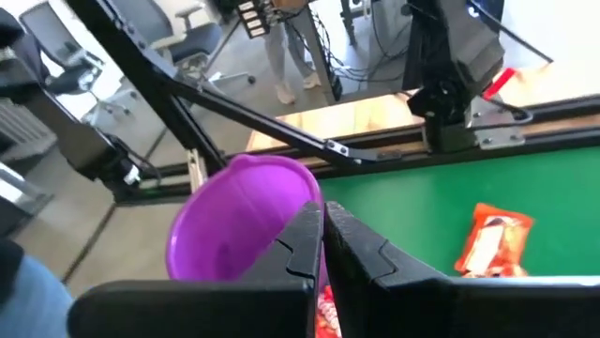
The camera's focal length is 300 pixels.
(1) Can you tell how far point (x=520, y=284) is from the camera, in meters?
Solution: Somewhere near 0.036 meters.
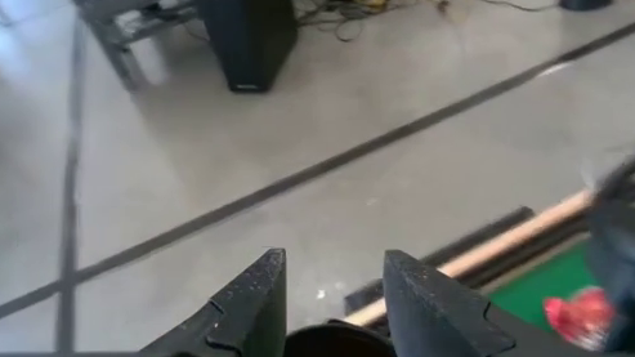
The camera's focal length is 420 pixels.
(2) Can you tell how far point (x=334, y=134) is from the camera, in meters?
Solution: Somewhere near 1.959 meters.
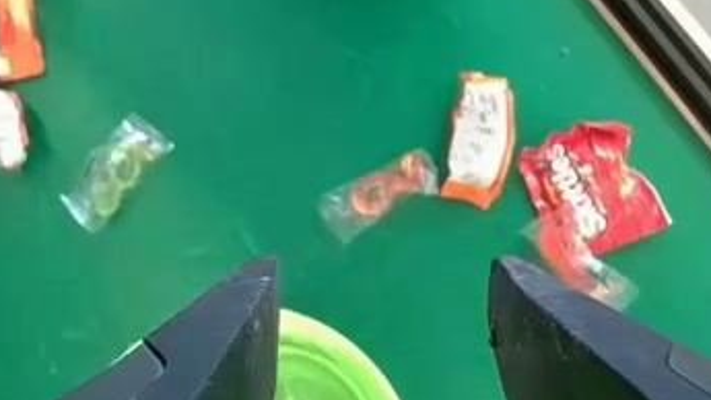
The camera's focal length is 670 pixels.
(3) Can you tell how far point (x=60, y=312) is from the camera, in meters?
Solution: Somewhere near 0.403 meters.
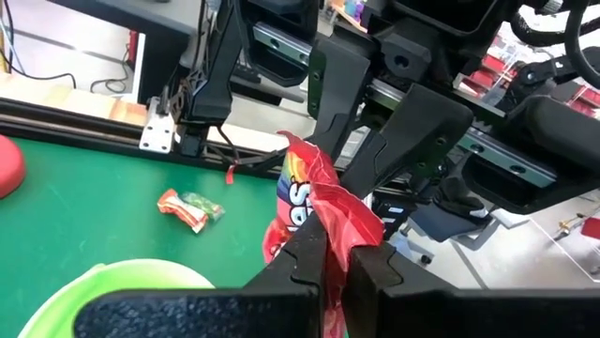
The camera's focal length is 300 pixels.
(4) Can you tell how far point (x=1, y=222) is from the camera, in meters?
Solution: Somewhere near 0.357 meters.
